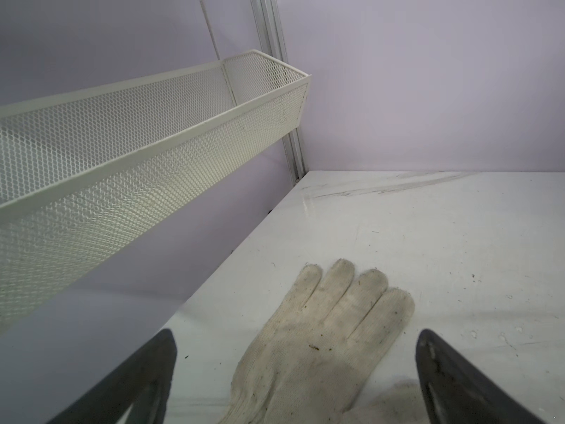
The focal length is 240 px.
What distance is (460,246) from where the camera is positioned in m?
0.26

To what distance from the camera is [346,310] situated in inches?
9.02

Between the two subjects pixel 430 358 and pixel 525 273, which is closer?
pixel 430 358

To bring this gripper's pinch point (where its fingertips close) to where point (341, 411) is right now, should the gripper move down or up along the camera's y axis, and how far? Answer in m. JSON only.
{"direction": "down", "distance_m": 0.081}

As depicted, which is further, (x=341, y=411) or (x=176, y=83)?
(x=176, y=83)

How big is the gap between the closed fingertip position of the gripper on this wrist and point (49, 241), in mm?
130

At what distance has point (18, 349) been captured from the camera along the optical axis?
225 millimetres

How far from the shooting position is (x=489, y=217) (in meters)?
0.28

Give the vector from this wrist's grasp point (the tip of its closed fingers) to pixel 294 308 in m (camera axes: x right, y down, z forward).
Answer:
(0.007, 0.044, 0.152)

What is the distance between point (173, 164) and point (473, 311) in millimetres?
267

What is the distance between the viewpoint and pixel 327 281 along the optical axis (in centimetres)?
26.5

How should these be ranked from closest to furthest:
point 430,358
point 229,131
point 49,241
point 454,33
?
1. point 430,358
2. point 49,241
3. point 229,131
4. point 454,33

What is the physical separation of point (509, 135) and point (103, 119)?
21.00 inches

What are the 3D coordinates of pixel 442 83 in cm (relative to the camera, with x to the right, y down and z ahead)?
(25.2, -19.0, 35.6)

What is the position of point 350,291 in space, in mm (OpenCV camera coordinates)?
(71, 77, 245)

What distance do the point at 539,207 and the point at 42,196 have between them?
44.5cm

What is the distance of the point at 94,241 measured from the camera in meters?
0.15

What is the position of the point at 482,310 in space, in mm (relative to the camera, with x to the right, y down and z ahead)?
(174, 80, 196)

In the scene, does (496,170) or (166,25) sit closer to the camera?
(166,25)

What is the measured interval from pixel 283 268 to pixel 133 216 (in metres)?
0.19

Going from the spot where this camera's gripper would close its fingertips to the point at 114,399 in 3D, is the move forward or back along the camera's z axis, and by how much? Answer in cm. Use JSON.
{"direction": "back", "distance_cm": 2.7}

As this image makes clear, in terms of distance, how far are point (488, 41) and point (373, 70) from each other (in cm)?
15.7

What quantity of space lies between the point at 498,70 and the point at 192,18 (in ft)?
1.39

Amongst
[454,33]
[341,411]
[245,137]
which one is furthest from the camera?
[454,33]

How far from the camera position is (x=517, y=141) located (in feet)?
1.12

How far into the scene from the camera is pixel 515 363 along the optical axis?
16.2 centimetres

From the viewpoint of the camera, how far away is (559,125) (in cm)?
30.7
